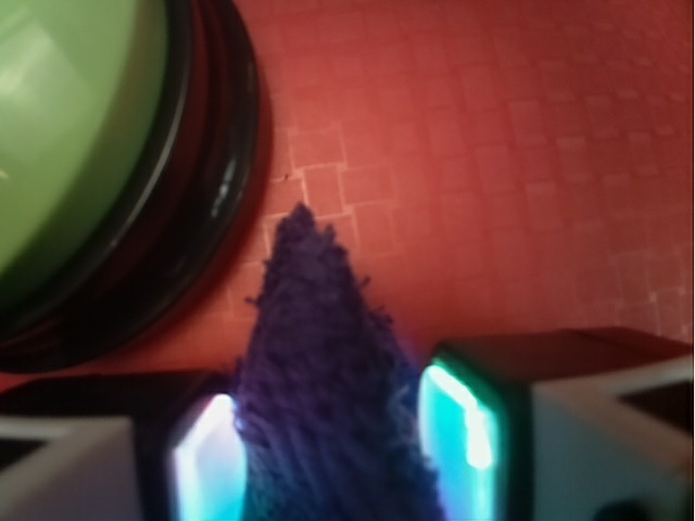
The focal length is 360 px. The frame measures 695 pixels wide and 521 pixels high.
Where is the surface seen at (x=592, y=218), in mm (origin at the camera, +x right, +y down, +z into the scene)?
(51, -9, 67)

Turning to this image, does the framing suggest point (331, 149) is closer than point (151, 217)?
No

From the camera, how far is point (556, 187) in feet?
0.22

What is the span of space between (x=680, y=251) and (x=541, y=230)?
1.26 inches

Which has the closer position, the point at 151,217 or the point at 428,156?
the point at 151,217

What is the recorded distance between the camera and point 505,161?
6.7 cm

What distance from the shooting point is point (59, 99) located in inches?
1.41

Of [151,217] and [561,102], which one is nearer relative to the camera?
[151,217]

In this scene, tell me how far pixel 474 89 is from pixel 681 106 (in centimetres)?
5.0

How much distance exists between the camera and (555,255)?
0.217 feet

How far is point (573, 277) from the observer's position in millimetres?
66

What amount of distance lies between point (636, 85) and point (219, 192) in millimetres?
89

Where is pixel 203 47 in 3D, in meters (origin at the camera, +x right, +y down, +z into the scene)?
(-0.018, -0.031, 0.049)

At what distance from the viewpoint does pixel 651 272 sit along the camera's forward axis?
0.07 m

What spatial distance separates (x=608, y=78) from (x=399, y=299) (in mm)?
65

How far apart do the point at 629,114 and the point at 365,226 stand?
0.200 ft

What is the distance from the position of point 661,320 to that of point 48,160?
0.10 metres

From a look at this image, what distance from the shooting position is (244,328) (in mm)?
65

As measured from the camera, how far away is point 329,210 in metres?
0.07

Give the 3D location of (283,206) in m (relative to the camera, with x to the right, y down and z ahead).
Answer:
(-0.009, -0.011, 0.067)

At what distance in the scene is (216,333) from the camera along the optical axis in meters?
0.07
